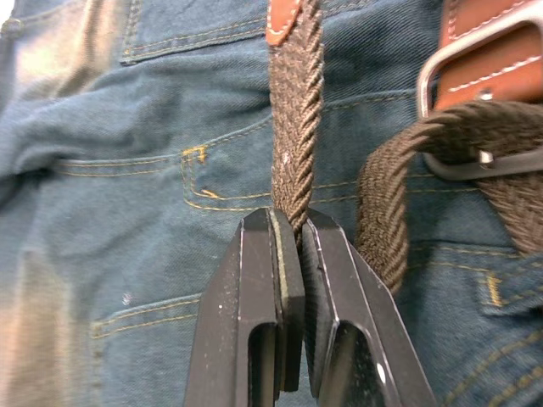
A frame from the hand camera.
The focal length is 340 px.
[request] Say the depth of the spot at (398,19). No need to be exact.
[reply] 12 centimeters
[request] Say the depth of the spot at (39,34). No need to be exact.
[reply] 31 centimeters
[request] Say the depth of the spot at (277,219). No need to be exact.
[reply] 8 centimeters
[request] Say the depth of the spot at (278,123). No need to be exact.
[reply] 10 centimeters
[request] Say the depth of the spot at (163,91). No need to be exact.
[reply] 18 centimeters
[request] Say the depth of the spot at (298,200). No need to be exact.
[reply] 8 centimeters
